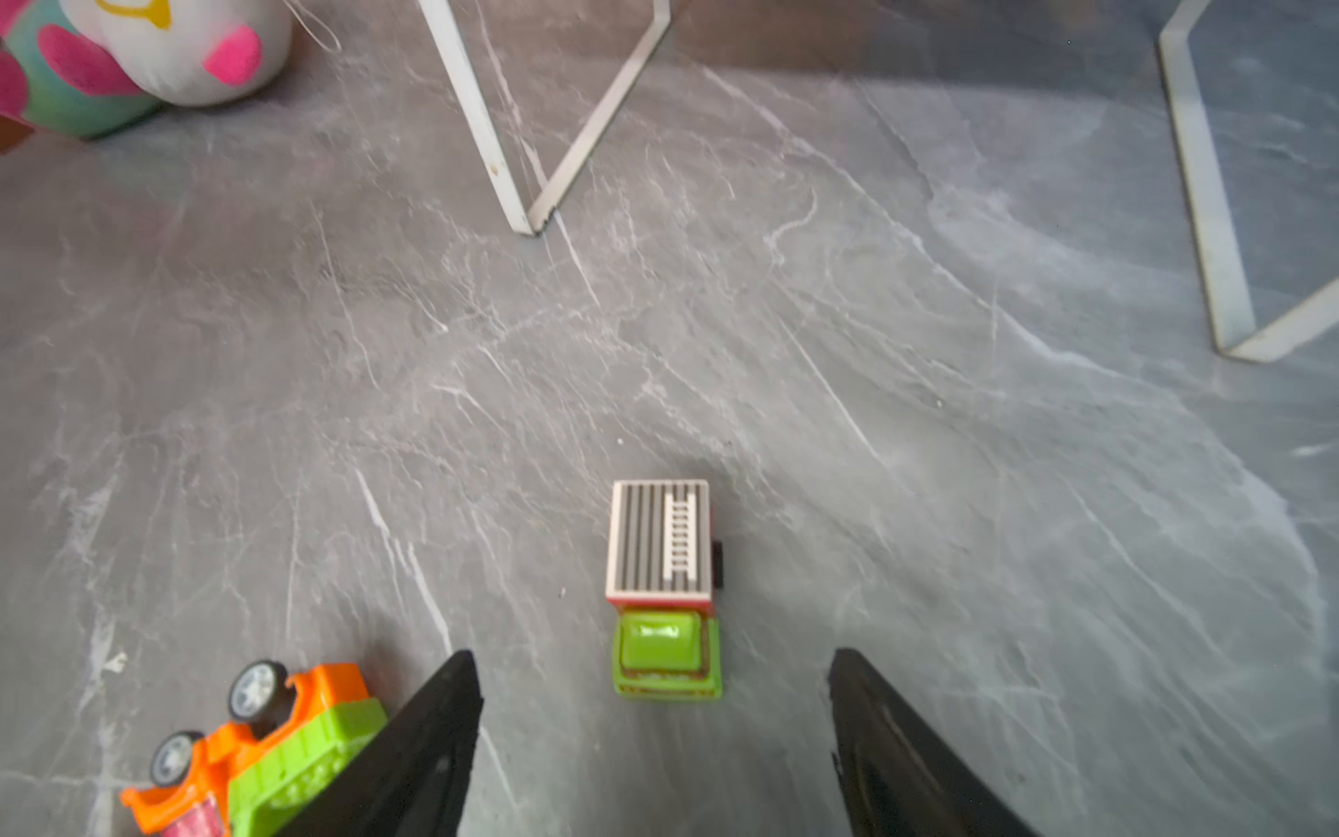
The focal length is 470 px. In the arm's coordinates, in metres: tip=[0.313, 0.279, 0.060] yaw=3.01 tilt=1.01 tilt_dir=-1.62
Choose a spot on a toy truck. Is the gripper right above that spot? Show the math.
Toy truck: at (662, 579)
Spot straight below the gripper: (670, 683)
Offset right in the image ≈ -0.001 m
Offset up in the image ≈ 0.020 m
Image right, in the arm's axes = (cos(yaw), sin(yaw)) = (cos(3.01), sin(3.01)) = (-0.991, 0.131)
Image up, in the arm's axes = (-sin(yaw), cos(yaw)) = (-0.131, -0.991)
Move = offset right × image right + offset up × image up = -0.001 × (-0.991, 0.131) + 0.020 × (-0.131, -0.991) = (-0.002, -0.020) m
Goal = tip + move = (0.313, 0.279) + (-0.002, -0.020) = (0.311, 0.259) m
Length of the move = √((-0.002)² + (-0.020)²) = 0.02010 m
Lined up (within 0.02 m)? 0.02010 ≥ 0.02, so no
